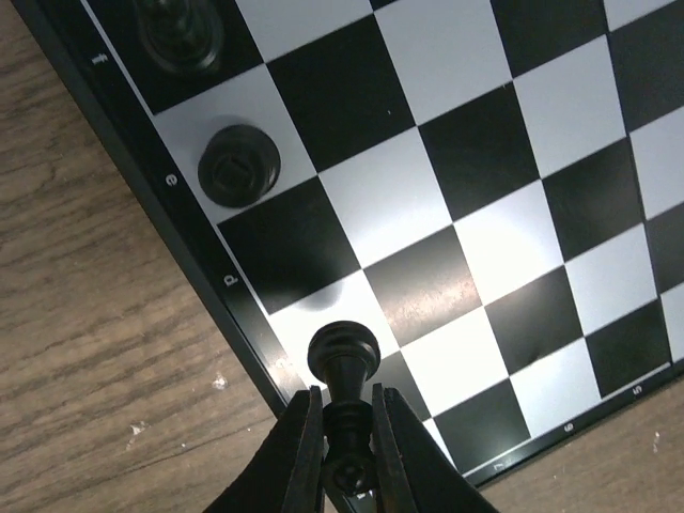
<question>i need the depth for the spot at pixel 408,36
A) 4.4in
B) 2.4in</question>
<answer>A</answer>
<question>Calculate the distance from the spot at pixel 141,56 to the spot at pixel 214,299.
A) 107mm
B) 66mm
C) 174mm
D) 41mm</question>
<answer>B</answer>
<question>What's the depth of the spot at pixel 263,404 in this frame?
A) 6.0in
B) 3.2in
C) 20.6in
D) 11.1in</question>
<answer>A</answer>
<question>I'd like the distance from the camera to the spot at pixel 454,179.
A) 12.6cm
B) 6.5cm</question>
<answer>A</answer>
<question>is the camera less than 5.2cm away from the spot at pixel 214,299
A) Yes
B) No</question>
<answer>B</answer>
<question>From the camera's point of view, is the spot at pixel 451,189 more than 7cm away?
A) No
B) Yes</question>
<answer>B</answer>
